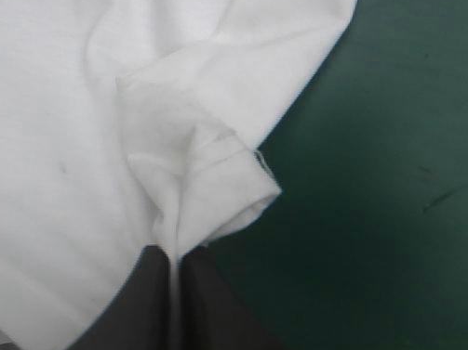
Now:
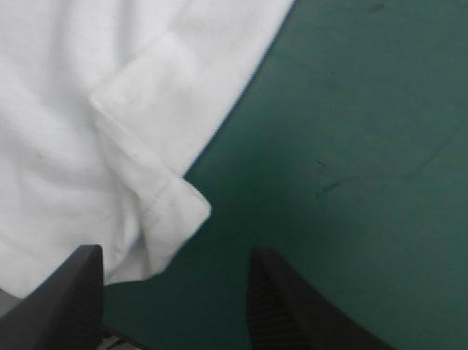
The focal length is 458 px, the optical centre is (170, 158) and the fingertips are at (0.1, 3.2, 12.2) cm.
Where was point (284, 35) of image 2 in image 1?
[359, 13]
